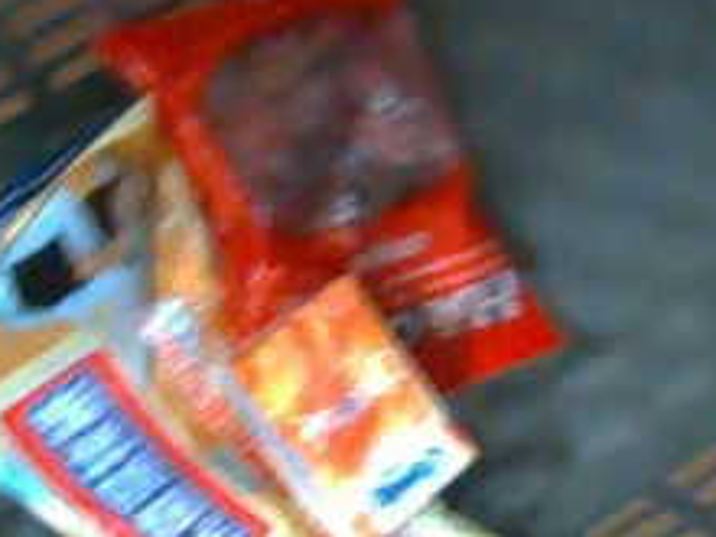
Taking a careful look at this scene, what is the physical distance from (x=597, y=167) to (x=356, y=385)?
13.8 centimetres

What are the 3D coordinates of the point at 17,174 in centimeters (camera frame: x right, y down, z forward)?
(-11.4, -3.1, 38.0)

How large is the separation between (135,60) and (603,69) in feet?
0.561

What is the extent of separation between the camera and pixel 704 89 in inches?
15.82

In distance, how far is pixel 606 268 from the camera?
0.397 metres

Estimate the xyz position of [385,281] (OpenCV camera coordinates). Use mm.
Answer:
(10, 5, 364)

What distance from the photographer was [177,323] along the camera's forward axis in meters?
0.363

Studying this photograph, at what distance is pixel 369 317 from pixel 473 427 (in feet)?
0.272

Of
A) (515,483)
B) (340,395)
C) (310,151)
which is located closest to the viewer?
(340,395)

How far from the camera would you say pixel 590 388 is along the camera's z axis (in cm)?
39.3

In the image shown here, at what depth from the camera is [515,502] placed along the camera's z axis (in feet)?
1.278

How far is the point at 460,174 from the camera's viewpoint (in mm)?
372

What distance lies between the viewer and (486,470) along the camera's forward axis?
1.280ft

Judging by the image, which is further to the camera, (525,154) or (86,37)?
(525,154)

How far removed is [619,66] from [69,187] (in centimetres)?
20.4

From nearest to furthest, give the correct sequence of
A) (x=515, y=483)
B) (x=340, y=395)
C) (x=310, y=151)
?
(x=340, y=395) → (x=310, y=151) → (x=515, y=483)

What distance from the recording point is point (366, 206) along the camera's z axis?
0.363 metres

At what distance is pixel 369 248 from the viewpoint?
36.3cm

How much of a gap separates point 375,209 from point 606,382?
11.2cm

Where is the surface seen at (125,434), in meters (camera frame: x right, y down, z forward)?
(-0.073, 0.053, 0.344)

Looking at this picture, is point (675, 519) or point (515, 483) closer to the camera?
point (675, 519)

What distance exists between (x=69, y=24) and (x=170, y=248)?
77mm
